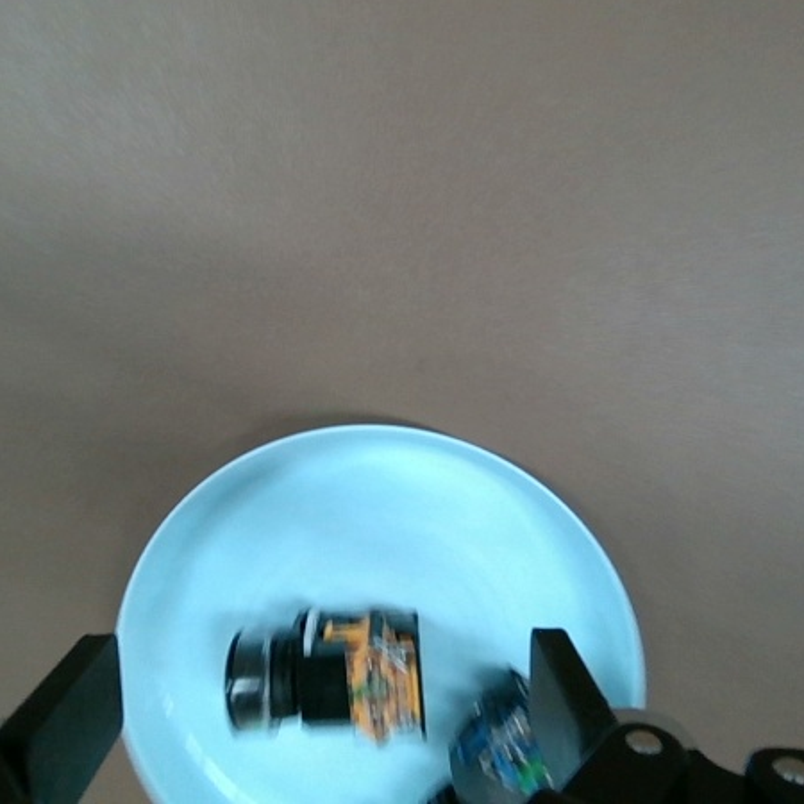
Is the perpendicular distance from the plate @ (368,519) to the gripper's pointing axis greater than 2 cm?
No
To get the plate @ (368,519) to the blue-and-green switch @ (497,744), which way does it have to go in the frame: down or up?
Down
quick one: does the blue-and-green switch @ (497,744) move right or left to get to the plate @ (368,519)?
Left
